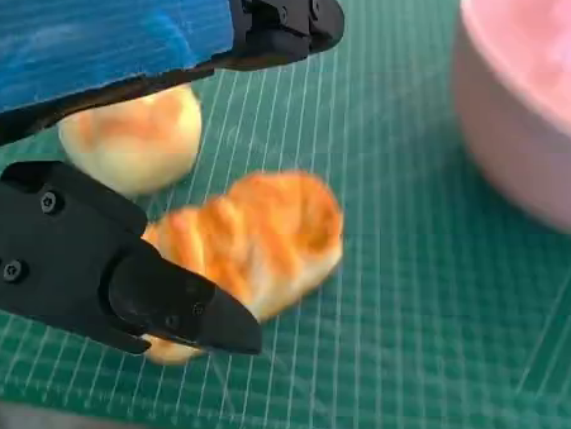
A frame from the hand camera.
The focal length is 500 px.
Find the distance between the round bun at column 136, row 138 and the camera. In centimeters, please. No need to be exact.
25 cm.
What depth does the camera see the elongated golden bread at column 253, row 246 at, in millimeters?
208 mm.
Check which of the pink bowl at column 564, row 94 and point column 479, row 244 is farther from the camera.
The pink bowl at column 564, row 94.
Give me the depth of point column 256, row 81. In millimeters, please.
335 mm.
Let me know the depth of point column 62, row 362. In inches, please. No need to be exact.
9 in.
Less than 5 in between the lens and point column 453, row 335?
Nope.
